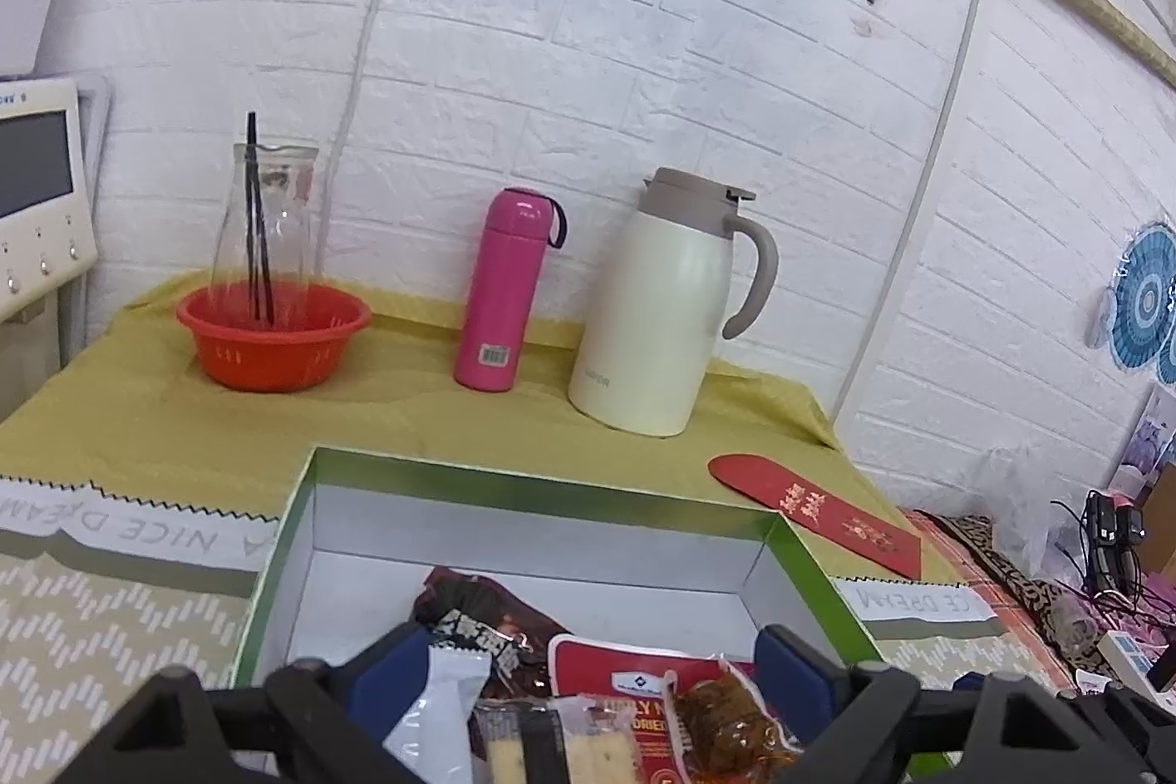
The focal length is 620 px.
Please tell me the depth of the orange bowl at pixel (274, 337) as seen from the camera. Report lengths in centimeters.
Approximately 42.2 centimeters.

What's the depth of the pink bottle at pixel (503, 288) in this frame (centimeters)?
Approximately 55.6 centimeters.

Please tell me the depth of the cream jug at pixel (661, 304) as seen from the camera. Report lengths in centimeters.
Approximately 56.1 centimeters.

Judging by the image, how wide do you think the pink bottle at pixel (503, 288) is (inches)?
Approximately 2.5 inches.

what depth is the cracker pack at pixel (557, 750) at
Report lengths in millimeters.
Approximately 221 millimeters.

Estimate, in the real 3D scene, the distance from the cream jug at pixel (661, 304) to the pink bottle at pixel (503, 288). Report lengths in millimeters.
Approximately 149 millimeters.

